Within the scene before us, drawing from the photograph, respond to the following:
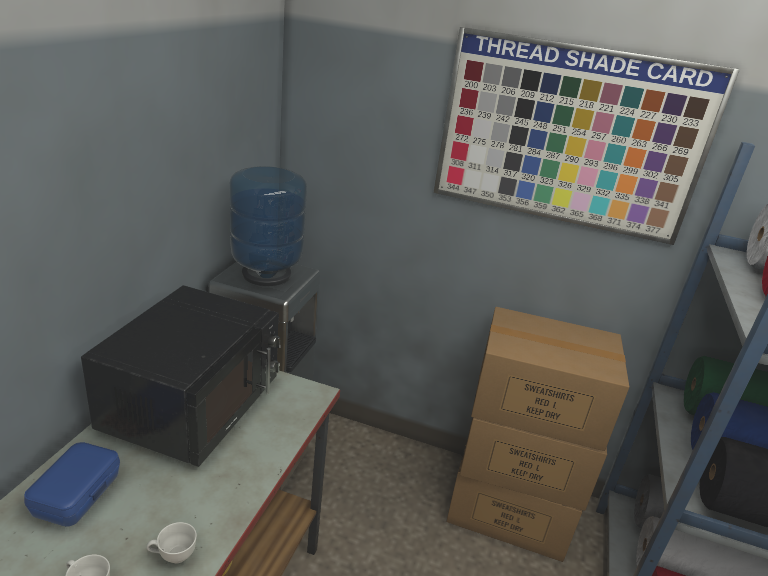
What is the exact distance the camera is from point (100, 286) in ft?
5.62

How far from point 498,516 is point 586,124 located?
1.58m

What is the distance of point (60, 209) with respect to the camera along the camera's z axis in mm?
1503

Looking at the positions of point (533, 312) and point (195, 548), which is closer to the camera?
point (195, 548)

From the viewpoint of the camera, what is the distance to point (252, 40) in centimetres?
215.3

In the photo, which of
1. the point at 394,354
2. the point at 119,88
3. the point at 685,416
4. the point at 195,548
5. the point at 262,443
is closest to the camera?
the point at 195,548

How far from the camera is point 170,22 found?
171.8 centimetres

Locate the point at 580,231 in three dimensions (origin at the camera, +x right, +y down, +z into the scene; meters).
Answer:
(0.754, -0.217, 2.315)

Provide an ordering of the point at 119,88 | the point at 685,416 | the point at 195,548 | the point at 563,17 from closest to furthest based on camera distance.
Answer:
the point at 195,548 → the point at 119,88 → the point at 563,17 → the point at 685,416

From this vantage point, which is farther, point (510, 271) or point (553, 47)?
point (510, 271)

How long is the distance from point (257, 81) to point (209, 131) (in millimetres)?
347

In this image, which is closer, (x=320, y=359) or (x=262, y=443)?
(x=262, y=443)

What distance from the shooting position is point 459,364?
274.9 cm

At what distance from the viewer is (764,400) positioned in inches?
80.83

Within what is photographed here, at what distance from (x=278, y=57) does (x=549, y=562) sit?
2.31m

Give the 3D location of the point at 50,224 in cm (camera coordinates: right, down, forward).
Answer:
(-82.1, -15.6, 148.5)

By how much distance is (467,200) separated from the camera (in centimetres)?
240.6

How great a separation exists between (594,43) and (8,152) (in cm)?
176.8

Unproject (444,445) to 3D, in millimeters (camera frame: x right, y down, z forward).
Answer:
(299, 778, 2980)

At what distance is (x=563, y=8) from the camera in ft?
6.61

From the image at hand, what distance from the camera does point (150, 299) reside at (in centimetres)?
195.6

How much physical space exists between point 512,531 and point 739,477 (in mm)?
1048

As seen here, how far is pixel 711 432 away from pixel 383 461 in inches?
63.63
